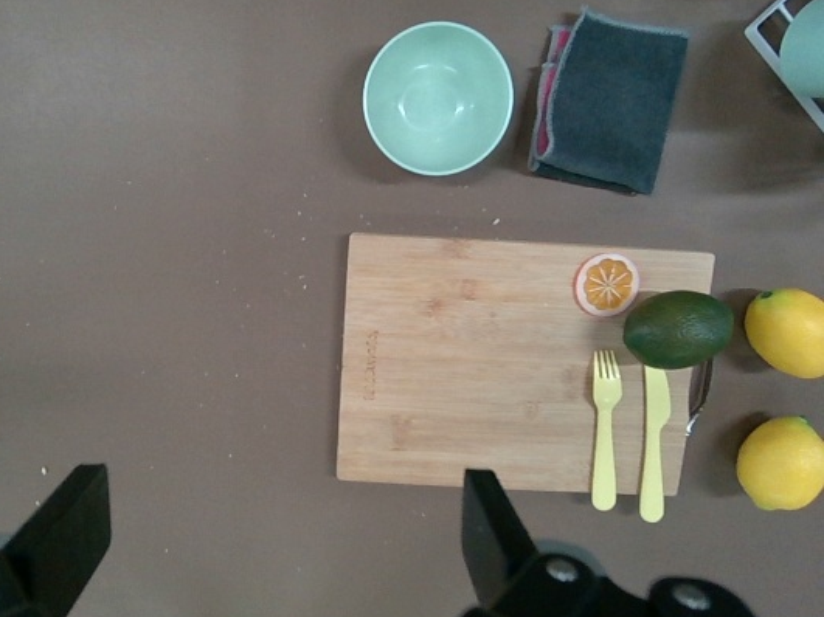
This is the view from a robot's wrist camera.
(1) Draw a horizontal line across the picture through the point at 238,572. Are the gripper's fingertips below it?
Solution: no
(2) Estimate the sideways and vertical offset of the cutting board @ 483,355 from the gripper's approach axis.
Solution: right 6.1 in, down 2.7 in
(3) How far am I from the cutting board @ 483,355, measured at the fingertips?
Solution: 16.4 in
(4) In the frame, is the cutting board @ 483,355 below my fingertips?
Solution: no
